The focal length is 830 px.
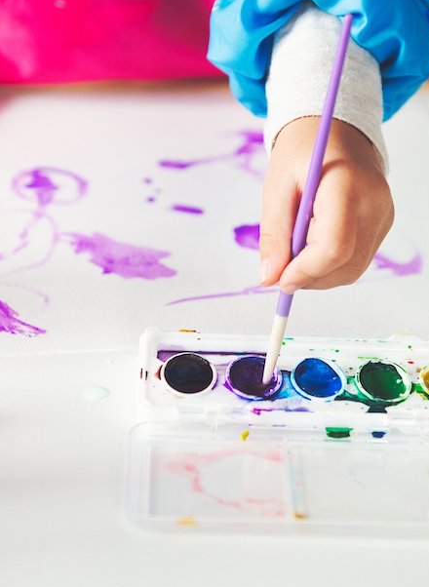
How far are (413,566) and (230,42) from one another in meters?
0.30

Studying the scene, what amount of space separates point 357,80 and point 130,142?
8.2 inches

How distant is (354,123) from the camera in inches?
16.5

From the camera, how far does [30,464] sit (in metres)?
0.38

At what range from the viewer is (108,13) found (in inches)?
23.9

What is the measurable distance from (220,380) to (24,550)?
12 cm

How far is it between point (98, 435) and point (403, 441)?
142mm

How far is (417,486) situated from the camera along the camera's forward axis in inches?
14.6

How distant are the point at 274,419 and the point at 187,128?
0.29 metres

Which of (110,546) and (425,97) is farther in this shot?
(425,97)

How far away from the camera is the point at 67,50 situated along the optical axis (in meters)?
0.61

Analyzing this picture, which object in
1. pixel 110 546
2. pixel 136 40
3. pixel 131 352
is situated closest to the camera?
pixel 110 546

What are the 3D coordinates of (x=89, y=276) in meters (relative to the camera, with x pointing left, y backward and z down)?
(0.07, -0.48, -0.01)

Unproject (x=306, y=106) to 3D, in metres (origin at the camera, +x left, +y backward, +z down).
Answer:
(-0.05, -0.43, -0.10)

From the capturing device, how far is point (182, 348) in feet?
1.35

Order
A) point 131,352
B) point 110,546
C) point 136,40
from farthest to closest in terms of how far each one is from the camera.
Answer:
point 136,40 → point 131,352 → point 110,546

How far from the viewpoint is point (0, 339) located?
434 mm

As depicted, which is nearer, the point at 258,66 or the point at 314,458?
the point at 314,458

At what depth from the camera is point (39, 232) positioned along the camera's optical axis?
1.67ft

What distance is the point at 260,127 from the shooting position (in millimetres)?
622

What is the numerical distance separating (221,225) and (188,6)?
20 centimetres

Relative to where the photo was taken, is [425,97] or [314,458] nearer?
[314,458]

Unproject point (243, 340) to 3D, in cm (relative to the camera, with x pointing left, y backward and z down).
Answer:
(-1, -42, 2)
